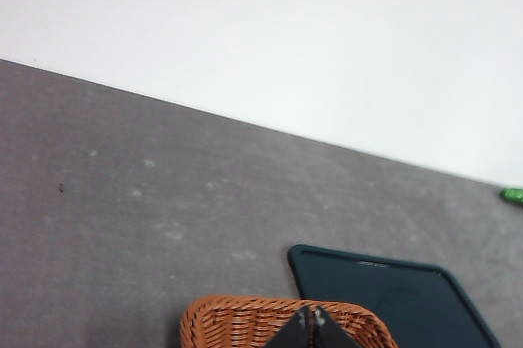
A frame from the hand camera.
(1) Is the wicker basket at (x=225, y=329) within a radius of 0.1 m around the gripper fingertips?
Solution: No.
